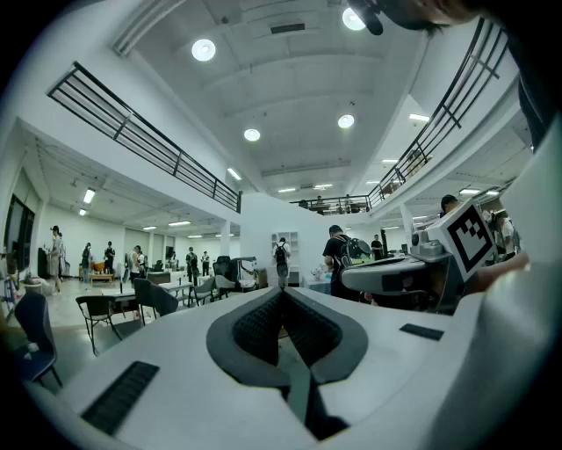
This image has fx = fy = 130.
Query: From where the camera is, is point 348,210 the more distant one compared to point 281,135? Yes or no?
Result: yes
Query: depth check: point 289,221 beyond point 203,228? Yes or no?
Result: no
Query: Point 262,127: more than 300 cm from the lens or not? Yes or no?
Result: yes
